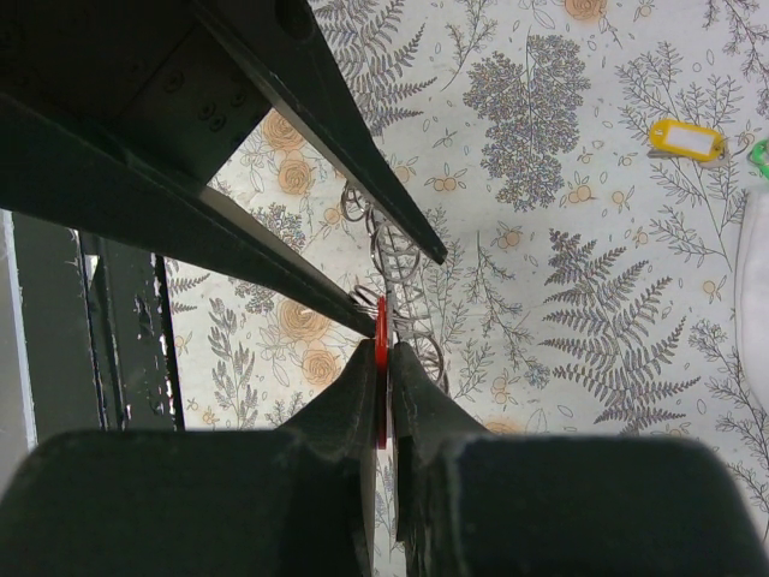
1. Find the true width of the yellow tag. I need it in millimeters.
23
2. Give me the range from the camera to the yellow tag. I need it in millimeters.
326
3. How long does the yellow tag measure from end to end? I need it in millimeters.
50
